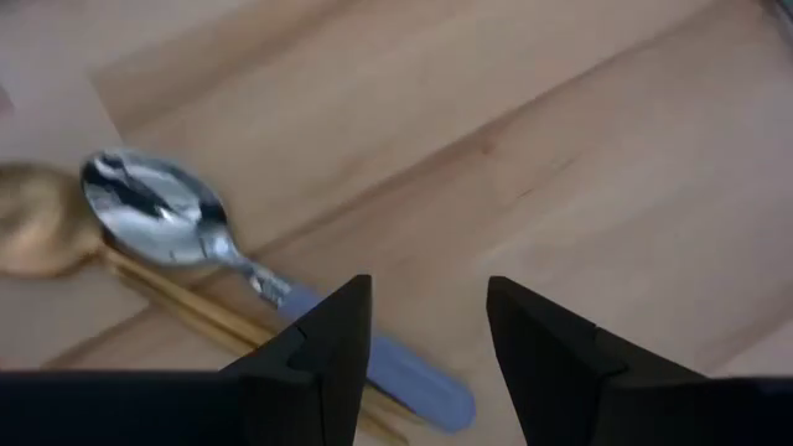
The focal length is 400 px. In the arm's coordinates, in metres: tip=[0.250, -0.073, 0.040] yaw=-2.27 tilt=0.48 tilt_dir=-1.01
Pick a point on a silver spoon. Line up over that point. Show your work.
Silver spoon: at (174, 223)
Going straight down, the gripper lands at: (404, 287)
Offset right in the picture ≈ -0.085 m
Offset up in the picture ≈ 0.024 m
Picture right, in the arm's axes = (cos(yaw), sin(yaw)) = (cos(-2.27), sin(-2.27)) = (-0.644, -0.765)
Picture up, in the arm's axes = (-sin(yaw), cos(yaw)) = (0.765, -0.644)
Move = offset right * picture right + offset up * picture up = -0.085 * (-0.644, -0.765) + 0.024 * (0.765, -0.644) = (0.073, 0.050) m
Target = tip + move = (0.250, -0.073) + (0.073, 0.050) = (0.323, -0.023) m
Length of the move = sqrt(0.073^2 + 0.050^2) = 0.088 m
Lined up already (within 0.02 m)? 0.088 >= 0.02, so no
